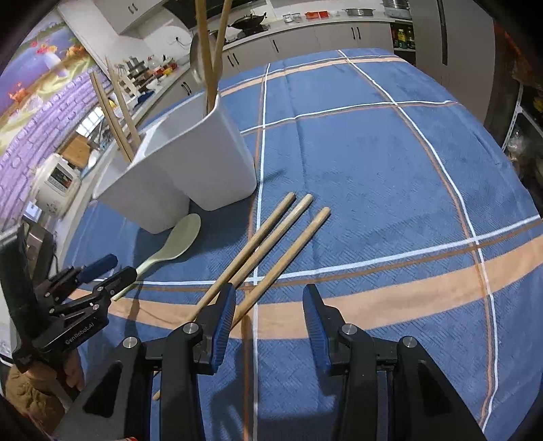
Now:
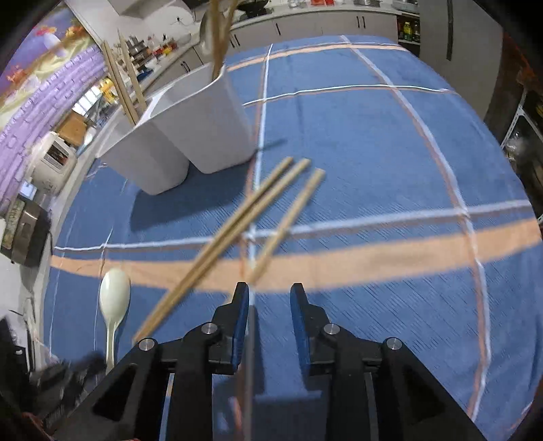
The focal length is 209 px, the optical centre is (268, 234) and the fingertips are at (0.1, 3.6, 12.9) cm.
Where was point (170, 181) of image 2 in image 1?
[171, 220]
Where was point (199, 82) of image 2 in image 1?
[194, 115]
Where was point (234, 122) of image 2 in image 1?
[233, 155]
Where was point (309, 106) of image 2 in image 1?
[310, 131]
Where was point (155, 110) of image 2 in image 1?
[149, 147]
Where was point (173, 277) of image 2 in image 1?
[178, 319]
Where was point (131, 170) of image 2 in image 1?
[130, 209]
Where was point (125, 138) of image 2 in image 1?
[120, 179]
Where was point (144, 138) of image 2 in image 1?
[140, 176]
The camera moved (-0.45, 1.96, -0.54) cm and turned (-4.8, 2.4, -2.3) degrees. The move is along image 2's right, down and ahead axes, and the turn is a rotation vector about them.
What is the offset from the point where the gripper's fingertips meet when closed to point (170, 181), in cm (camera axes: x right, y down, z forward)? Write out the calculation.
In image 1: (171, 220)
Lens distortion: too large to triangulate
Depth ≈ 20.6 cm
Right of the camera ≈ -10.7 cm
Down from the camera ≈ -5.8 cm
Offset = (right, down, depth) − fingertips = (-10.7, -5.8, 20.6) − (0.1, 3.6, 12.9) = (-10.8, -9.4, 7.7) cm
Would the fingertips close on that exact spot? no
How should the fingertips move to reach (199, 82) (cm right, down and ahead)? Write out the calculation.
In image 1: (194, 115)
Lens distortion: too large to triangulate
Depth ≈ 15.6 cm
Right of the camera ≈ -6.7 cm
Down from the camera ≈ -14.8 cm
Offset = (right, down, depth) − fingertips = (-6.7, -14.8, 15.6) − (0.1, 3.6, 12.9) = (-6.8, -18.4, 2.7) cm
Would the fingertips close on that exact spot? no
